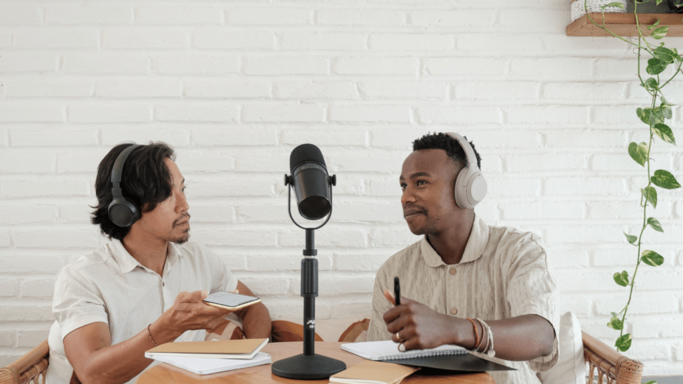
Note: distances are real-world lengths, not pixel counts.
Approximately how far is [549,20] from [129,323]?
189cm

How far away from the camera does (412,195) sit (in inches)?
62.2

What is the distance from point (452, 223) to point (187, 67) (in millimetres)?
1162

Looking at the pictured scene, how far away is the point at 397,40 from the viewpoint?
6.27 feet

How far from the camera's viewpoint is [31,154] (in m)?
1.86

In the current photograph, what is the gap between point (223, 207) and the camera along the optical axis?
189 cm

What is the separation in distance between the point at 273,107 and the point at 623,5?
1.32 m

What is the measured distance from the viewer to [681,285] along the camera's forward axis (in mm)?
1927

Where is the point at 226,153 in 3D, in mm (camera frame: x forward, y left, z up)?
(1889, 447, 149)

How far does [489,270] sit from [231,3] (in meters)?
1.37

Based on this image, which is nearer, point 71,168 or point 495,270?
point 495,270

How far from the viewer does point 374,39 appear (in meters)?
1.91

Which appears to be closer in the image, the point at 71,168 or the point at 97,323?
the point at 97,323

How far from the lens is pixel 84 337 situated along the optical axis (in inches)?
53.1

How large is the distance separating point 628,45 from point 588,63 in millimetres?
178

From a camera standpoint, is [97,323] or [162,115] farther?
[162,115]

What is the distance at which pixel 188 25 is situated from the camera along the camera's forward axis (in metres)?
1.88

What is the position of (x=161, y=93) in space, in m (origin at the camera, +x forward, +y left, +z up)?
(1.88, 0.70, 0.38)

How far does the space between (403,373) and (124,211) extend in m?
0.94

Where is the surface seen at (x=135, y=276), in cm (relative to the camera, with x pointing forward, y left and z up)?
(157, 66, -27)

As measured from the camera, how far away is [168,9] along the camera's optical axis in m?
1.88
